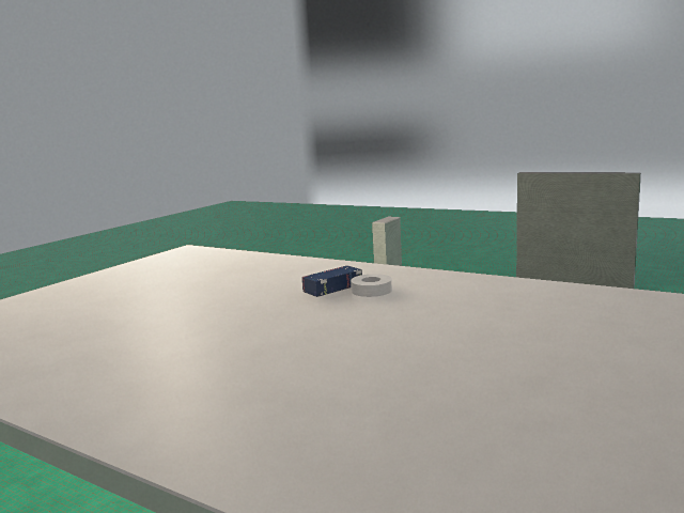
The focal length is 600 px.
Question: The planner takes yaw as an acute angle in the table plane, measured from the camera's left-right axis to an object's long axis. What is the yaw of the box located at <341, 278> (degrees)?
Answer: 37

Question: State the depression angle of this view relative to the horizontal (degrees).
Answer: 14

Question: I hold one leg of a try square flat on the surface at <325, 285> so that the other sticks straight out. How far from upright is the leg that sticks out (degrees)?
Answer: 89

